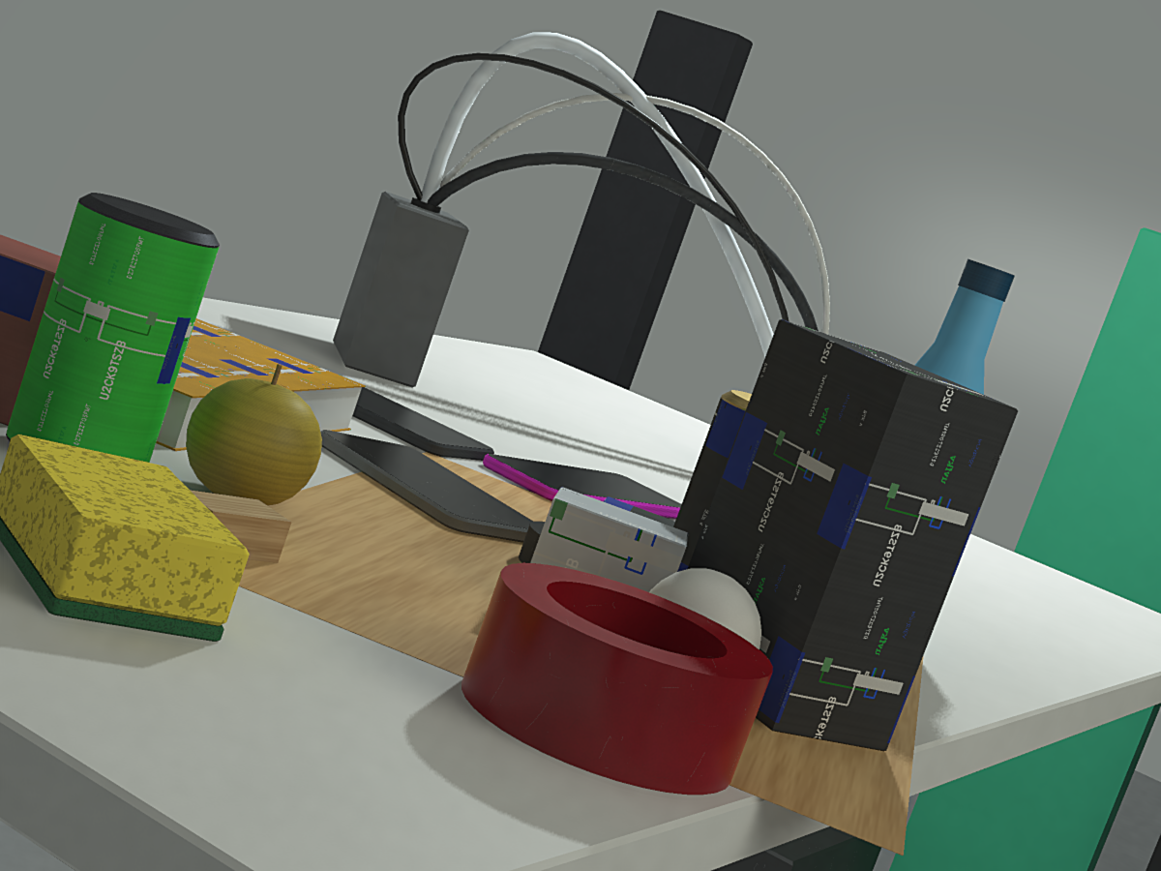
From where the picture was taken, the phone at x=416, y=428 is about 50 in away.
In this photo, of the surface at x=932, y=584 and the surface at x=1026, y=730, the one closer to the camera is the surface at x=932, y=584.
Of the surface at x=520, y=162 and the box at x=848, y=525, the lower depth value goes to the box at x=848, y=525.
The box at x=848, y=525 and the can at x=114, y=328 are 13 in apart.
